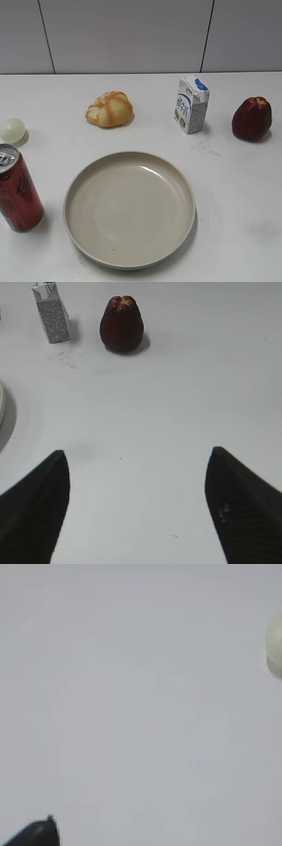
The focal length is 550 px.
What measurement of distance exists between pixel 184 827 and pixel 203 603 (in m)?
0.271

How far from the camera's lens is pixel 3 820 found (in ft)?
1.422

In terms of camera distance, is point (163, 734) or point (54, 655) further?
point (54, 655)

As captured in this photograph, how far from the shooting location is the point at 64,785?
448 mm

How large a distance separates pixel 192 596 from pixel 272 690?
0.538 ft

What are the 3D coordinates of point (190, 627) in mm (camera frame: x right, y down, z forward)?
(51, -78, 561)

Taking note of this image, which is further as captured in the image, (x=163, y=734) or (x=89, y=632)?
(x=89, y=632)

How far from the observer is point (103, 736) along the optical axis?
478mm

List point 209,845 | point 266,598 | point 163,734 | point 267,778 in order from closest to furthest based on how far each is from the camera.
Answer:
point 209,845 < point 267,778 < point 163,734 < point 266,598

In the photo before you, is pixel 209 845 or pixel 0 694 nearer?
pixel 209 845

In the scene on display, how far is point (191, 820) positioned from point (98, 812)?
7.1cm

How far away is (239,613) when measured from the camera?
566mm

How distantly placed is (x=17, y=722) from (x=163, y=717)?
5.11 inches

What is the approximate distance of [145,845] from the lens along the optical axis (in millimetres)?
398

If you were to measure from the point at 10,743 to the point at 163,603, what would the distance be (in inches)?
8.82

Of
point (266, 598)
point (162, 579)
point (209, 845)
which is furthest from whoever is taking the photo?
point (162, 579)

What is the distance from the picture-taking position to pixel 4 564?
0.693m

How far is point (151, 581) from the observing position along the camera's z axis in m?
0.628

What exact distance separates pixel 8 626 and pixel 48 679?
0.338 ft

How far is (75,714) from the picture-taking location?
50.1cm

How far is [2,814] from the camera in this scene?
43.7 cm

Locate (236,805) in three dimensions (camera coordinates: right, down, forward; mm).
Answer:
(71, 75, 409)

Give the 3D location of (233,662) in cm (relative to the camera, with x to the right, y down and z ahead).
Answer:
(8.7, -3.9, 51.7)
